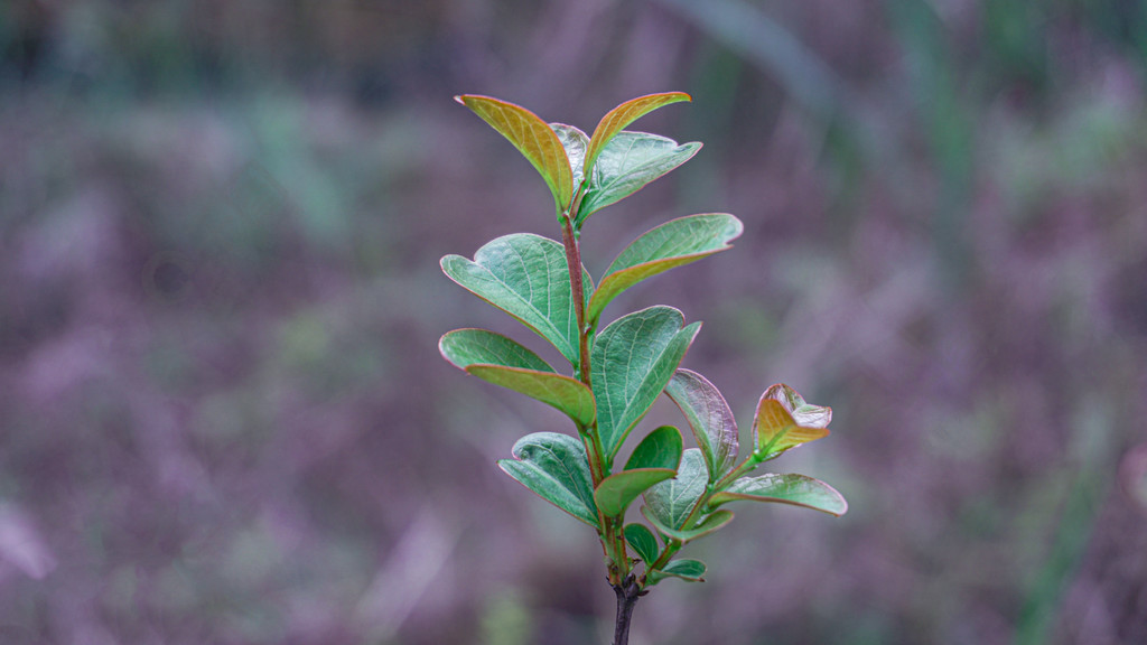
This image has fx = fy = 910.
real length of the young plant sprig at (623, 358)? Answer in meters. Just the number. 0.154
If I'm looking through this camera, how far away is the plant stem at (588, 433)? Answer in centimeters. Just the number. 27.3
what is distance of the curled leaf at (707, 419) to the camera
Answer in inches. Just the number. 11.1
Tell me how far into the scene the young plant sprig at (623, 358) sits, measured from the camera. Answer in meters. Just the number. 0.282
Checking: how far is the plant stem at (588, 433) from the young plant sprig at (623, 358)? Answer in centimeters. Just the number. 2.7
